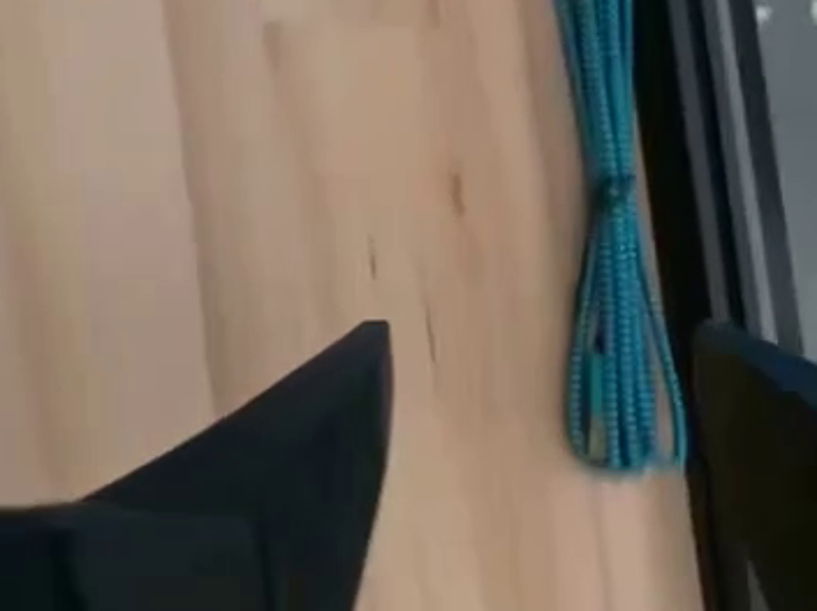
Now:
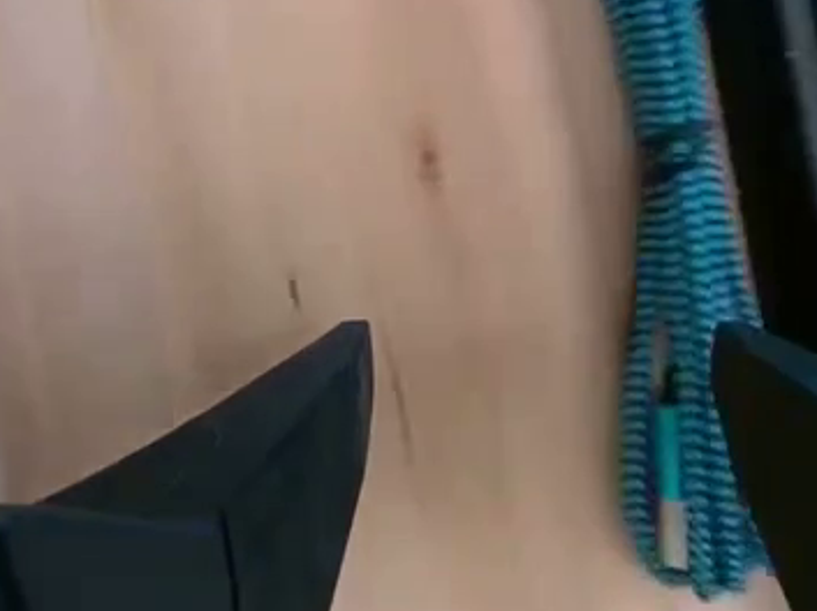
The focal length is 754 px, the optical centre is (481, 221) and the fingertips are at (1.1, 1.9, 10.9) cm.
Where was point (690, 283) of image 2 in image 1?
[615, 278]
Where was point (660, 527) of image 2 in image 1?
[588, 432]
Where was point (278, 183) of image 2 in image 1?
[367, 201]
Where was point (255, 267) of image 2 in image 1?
[352, 252]
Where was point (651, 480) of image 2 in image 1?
[584, 401]
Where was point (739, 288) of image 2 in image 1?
[646, 281]
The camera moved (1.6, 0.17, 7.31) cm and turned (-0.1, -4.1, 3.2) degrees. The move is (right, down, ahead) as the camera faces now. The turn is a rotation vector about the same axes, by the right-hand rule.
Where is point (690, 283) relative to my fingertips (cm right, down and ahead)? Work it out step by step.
Match in image 1: (615, 278)
Lens distortion: small
Corrected for the turn = (615, 278) rotated by (0.1, 4.1, -3.2) degrees = (674, 268)
Shift in x = 674 - 690 = -16 px
Pixels from centre = 674 - 481 = 193 px
Depth = (focal length * move right - pixels from centre * move ahead) / shift = (754 * 1.6 - 193 * 7.31) / (-16) = (1206.4 - 1410.83) / (-16) = -204.43 / (-16) = 12.8 cm
Right of the camera = (x - centre x) * depth / focal length = (690 - 481) * 12.8 / 754 = 3.5 cm
Down from the camera = (y - centre y) * depth / focal length = (283 - 221) * 12.8 / 754 = 1.1 cm
From the fingertips = (right, down, depth) - fingertips = (3.5, 1.1, 12.8) - (1.1, 1.9, 10.9) = (2.4, -0.8, 1.9) cm
Between the fingers? no
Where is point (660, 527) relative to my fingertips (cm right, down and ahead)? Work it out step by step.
Match in image 1: (588, 432)
Lens distortion: small
Corrected for the turn = (588, 432) rotated by (0.1, 4.1, -3.2) degrees = (655, 426)
Shift in y = 426 - 527 = -101 px
Pixels from centre = 426 - 221 = 205 px
Depth = (focal length * move down - pixels from centre * move ahead) / shift = (754 * 0.17 - 205 * 7.31) / (-101) = (128.18 - 1498.55) / (-101) = -1370.37 / (-101) = 13.6 cm
Right of the camera = (x - centre x) * depth / focal length = (660 - 481) * 13.6 / 754 = 3.2 cm
Down from the camera = (y - centre y) * depth / focal length = (527 - 221) * 13.6 / 754 = 5.5 cm
From the fingertips = (right, down, depth) - fingertips = (3.2, 5.5, 13.6) - (1.1, 1.9, 10.9) = (2.1, 3.6, 2.7) cm
Between the fingers? no
